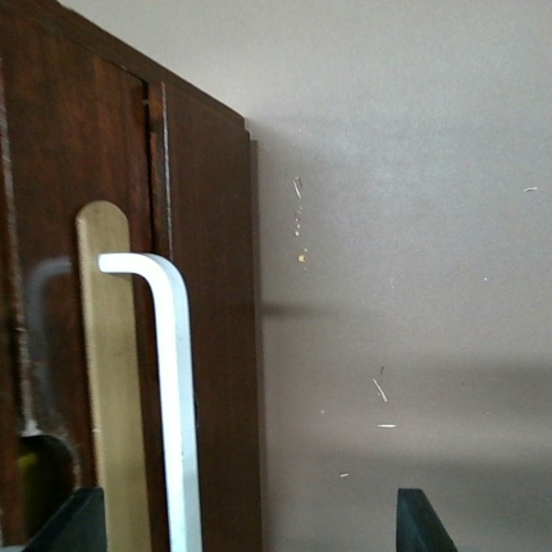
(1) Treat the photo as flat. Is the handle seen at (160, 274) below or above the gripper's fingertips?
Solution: above
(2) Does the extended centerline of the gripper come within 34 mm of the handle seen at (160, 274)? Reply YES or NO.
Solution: NO
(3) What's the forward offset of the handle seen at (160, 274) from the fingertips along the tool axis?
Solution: 25 mm
